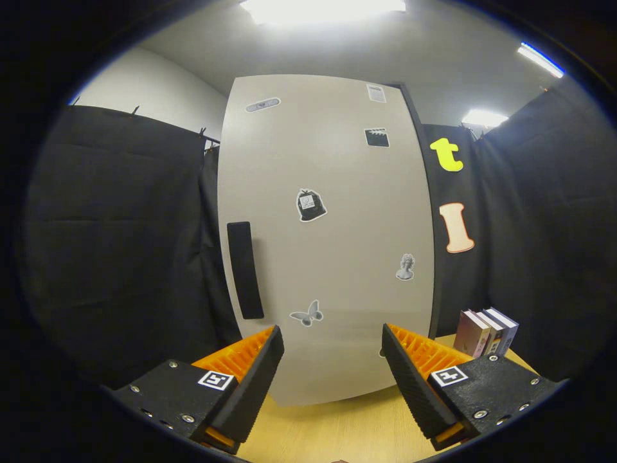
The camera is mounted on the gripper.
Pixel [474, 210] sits 95.7 cm from the camera.
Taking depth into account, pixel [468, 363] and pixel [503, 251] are 119.6 cm apart.
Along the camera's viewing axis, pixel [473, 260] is 90.7 cm out.
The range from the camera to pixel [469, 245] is 93.2 cm.
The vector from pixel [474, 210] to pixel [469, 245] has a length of 25.4 cm.
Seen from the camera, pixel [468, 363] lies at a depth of 5.6 cm.
